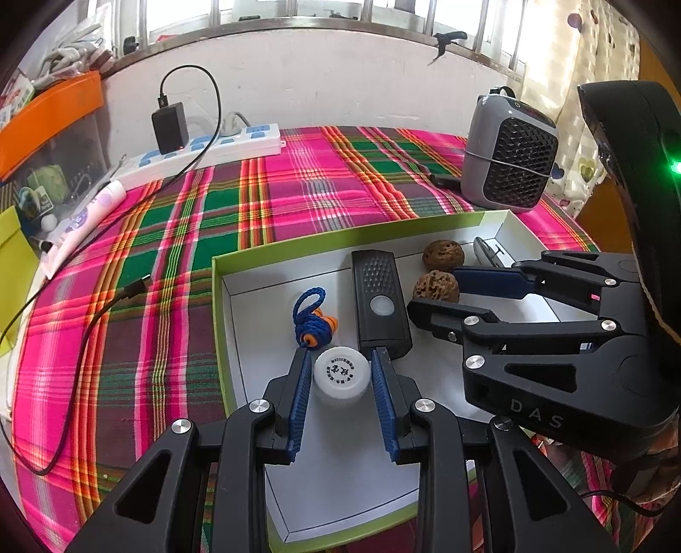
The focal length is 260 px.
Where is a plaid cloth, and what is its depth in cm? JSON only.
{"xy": [273, 192], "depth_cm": 24.0}
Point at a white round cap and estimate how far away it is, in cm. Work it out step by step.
Pixel: (341, 373)
Edge pixels: (336, 346), (347, 404)
Apparent span = sqrt((347 - 336)**2 + (404 - 346)**2) = 59 px
Physical span ~ 2.7 cm
Depth = focal length * physical span / apparent span = 260 * 2.7 / 59 = 11.9 cm
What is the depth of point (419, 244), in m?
0.186
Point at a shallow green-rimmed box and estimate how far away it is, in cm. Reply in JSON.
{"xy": [217, 272], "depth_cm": 13.3}
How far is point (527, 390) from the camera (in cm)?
5.8
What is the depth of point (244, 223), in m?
0.206
